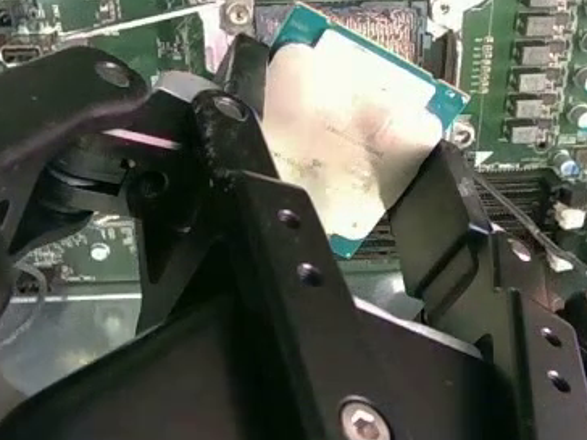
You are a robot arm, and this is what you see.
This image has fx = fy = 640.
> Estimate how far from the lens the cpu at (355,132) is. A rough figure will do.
It's 14 cm away.
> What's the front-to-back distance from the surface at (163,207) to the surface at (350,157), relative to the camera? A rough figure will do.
4 cm farther.
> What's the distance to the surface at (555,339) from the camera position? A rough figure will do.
That's 10 cm.
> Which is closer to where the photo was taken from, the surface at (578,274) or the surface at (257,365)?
The surface at (257,365), I think.
